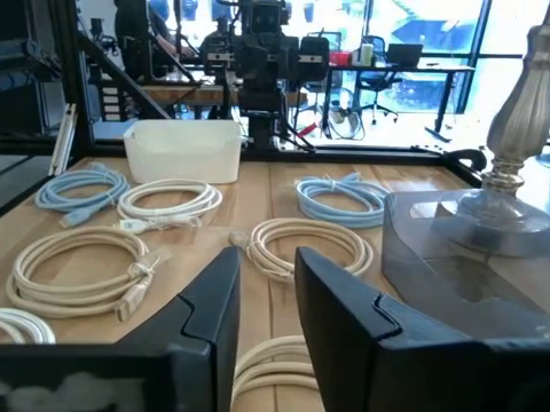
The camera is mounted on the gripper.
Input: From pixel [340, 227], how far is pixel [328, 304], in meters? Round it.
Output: 0.40 meters
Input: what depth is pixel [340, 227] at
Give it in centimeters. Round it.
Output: 48 centimeters
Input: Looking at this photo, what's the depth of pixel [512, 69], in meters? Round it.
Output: 4.41 meters
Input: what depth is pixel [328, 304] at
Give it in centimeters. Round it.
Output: 9 centimeters
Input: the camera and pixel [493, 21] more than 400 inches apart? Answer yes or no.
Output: No
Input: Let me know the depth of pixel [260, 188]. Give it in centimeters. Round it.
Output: 63 centimeters
